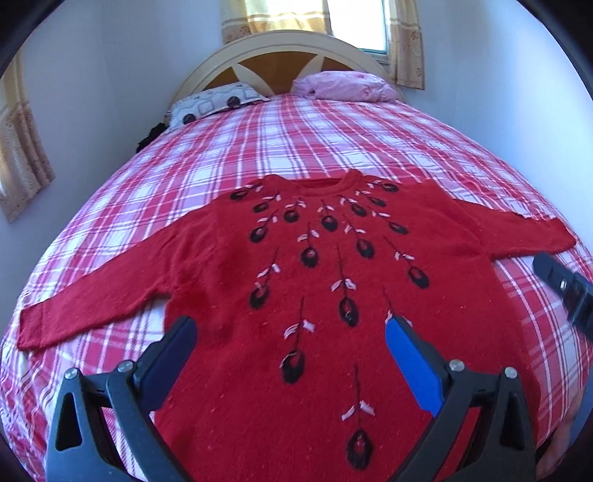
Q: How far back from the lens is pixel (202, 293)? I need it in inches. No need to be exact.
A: About 8 in.
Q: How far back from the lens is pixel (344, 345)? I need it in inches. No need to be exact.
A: About 7 in.
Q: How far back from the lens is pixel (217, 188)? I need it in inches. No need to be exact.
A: About 15 in.
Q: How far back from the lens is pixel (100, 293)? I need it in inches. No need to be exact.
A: About 9 in.
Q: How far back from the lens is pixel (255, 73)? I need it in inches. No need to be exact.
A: About 47 in.
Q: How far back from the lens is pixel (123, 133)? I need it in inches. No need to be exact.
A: About 53 in.
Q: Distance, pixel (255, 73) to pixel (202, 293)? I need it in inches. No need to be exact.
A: That's roughly 64 in.
